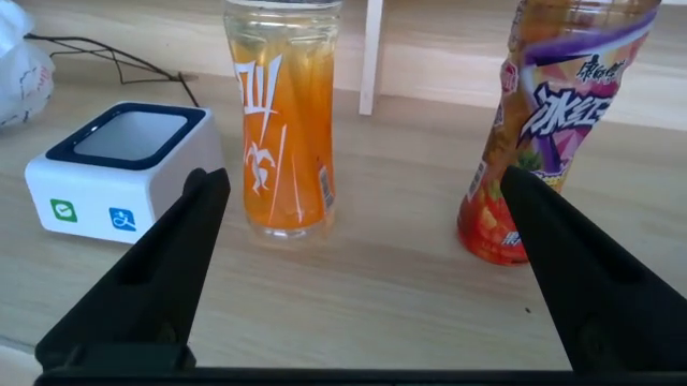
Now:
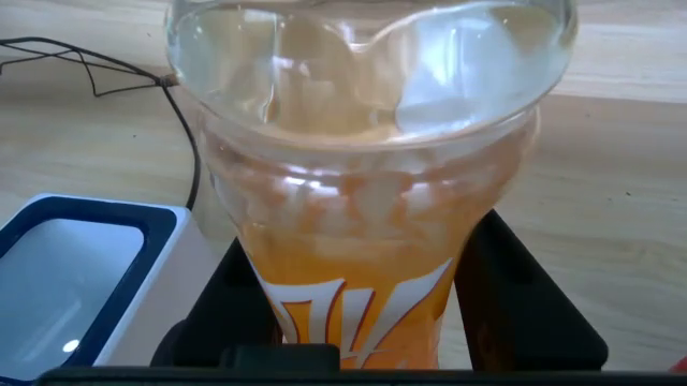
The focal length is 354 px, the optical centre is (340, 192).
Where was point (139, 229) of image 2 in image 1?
[184, 117]
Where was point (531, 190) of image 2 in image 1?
[425, 145]
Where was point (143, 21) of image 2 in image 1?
[165, 34]
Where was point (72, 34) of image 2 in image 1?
[105, 40]
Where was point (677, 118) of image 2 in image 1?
hidden
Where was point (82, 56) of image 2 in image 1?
[114, 54]
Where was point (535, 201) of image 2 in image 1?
[426, 150]
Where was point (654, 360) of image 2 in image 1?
hidden
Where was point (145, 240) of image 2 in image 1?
[188, 121]
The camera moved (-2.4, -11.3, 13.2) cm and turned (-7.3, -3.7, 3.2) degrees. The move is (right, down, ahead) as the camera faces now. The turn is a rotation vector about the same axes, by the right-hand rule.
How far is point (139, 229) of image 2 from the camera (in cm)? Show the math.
Match in image 1: (184, 117)
Lens distortion: small
With the camera's turn undone = (184, 117) rotated by (7.3, 3.7, -3.2) degrees = (201, 79)
Shift in y = 79 - 229 = -150 px
Pixels from centre = 79 - 192 = -113 px
Depth = (focal length * move down - pixels from centre * move ahead) / shift = (354 * (-11.3) - (-113) * 13.2) / (-150) = (-4000.2 - (-1491.6)) / (-150) = -2508.6 / (-150) = 16.7 cm
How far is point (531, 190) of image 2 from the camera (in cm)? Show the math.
Match in image 1: (425, 145)
Lens distortion: small
With the camera's turn undone = (425, 145) rotated by (7.3, 3.7, -3.2) degrees = (448, 91)
Shift in y = 91 - 190 = -99 px
Pixels from centre = 91 - 192 = -101 px
Depth = (focal length * move down - pixels from centre * move ahead) / shift = (354 * (-11.3) - (-101) * 13.2) / (-99) = (-4000.2 - (-1333.2)) / (-99) = -2667 / (-99) = 26.9 cm
